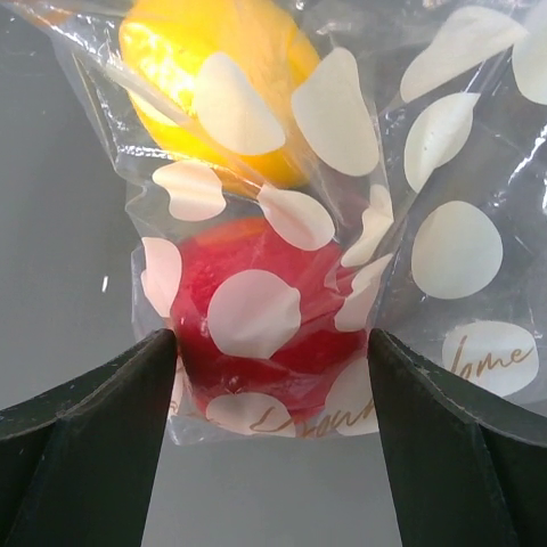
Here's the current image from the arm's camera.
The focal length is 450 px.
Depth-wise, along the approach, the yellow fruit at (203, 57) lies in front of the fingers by 0.058 meters.
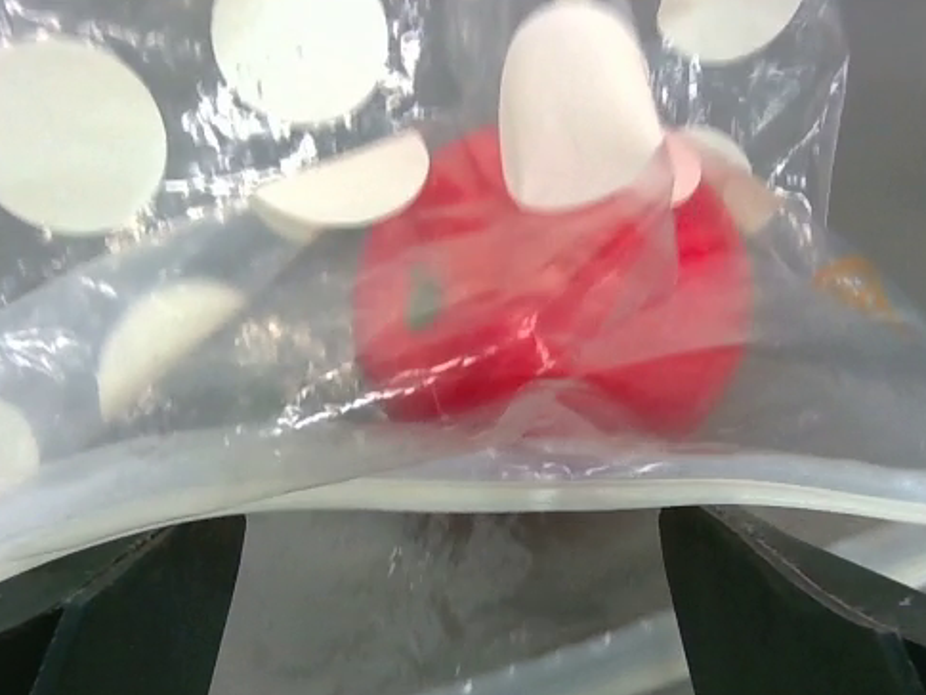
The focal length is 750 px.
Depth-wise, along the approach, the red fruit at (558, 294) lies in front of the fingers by 0.015 meters.
